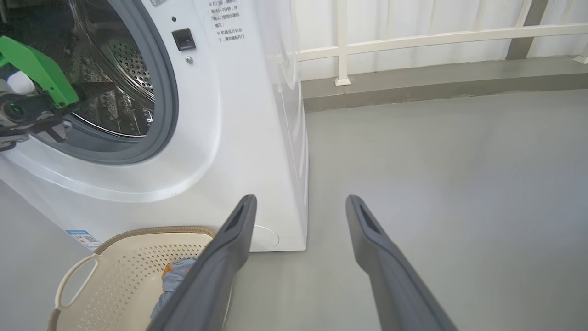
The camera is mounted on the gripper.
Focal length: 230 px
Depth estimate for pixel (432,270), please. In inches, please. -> Estimated at 17.3 inches.
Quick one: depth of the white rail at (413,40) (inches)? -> That's 35.0 inches.
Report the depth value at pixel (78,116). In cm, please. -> 41.2 centimetres, roughly.
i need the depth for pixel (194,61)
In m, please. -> It's 0.264 metres away.
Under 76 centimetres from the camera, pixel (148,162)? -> yes
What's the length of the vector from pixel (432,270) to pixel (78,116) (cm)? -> Roughly 74.9 centimetres in a straight line.
